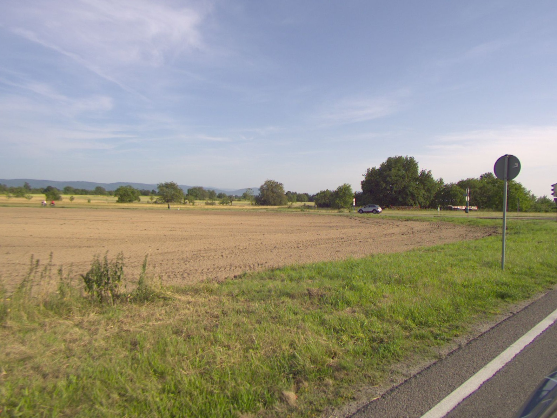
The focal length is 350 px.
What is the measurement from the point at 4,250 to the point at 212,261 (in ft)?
30.0

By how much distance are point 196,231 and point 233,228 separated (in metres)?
2.88

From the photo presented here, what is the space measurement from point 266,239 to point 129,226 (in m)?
13.8

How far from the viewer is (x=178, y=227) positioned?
2578 centimetres

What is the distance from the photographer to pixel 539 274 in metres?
7.49

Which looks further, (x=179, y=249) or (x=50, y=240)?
(x=50, y=240)

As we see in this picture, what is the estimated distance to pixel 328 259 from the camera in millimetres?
10787

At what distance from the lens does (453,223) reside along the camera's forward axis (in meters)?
30.0

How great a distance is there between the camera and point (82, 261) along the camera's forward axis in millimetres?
11117

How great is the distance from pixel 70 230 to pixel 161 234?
713 cm

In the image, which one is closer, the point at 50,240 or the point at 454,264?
the point at 454,264

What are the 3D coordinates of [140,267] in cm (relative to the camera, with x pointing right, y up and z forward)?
(-399, -163, 1010)

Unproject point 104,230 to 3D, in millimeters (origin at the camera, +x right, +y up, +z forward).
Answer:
(-11259, -1355, 22429)

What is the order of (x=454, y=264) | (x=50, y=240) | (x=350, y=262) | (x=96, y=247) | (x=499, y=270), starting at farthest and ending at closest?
(x=50, y=240) > (x=96, y=247) > (x=350, y=262) > (x=454, y=264) > (x=499, y=270)

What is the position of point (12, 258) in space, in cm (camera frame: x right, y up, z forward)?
(-903, -162, 1177)

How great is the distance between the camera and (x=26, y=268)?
10.2 meters

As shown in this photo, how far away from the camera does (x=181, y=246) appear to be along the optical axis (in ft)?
48.0

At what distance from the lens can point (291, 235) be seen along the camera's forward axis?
764 inches

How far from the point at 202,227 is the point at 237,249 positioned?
12.9 m

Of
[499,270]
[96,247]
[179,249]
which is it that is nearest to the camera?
[499,270]

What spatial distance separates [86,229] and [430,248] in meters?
20.7

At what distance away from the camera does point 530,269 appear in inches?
307

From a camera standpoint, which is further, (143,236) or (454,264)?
(143,236)
